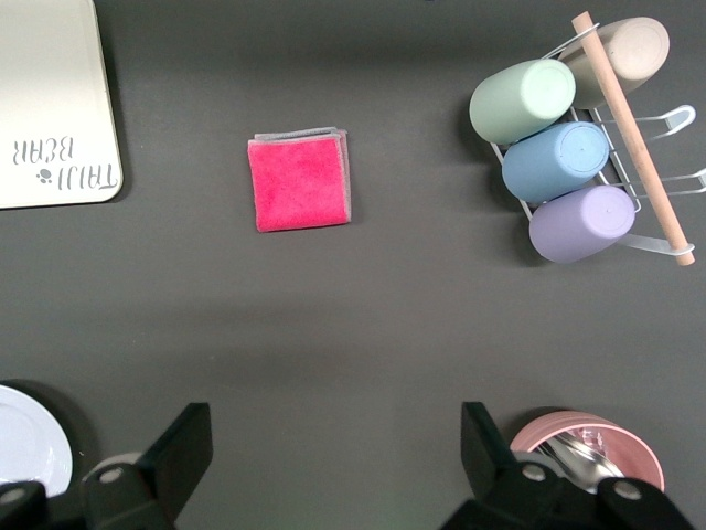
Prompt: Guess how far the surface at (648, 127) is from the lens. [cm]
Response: 52.6 centimeters

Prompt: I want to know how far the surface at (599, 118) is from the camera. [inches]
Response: 20.6 inches

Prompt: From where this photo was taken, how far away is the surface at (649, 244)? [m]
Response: 0.454 meters

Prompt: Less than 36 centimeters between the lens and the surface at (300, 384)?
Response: nope

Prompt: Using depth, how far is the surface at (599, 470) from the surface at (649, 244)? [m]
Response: 0.309 meters

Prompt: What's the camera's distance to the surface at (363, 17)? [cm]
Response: 51.4 centimeters

